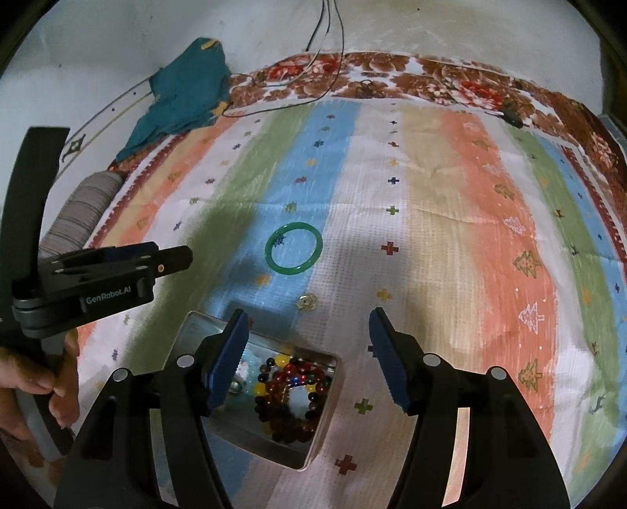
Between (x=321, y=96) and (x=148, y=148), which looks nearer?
(x=321, y=96)

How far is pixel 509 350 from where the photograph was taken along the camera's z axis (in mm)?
173

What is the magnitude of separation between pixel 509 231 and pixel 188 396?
1.184 ft

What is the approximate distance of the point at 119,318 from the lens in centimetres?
26.8

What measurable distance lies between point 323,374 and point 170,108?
0.912 meters

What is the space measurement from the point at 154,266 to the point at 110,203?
0.629 metres

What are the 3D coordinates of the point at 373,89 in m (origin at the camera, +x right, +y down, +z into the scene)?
(0.171, -0.471, 0.548)

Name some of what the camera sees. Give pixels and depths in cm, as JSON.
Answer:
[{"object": "square metal tin", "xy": [270, 385], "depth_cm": 20.3}]

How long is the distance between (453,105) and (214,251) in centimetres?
64.8

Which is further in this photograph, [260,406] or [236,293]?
[236,293]

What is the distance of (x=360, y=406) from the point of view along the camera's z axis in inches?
7.06

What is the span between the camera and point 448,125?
1.328 ft

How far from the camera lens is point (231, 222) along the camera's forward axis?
1.121ft

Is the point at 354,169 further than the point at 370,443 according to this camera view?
Yes

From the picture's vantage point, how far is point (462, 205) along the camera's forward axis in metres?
0.280

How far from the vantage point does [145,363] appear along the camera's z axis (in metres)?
0.224

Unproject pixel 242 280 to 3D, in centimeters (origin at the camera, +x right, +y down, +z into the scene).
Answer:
(-8.5, 3.0, 28.2)

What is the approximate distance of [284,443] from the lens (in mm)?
169
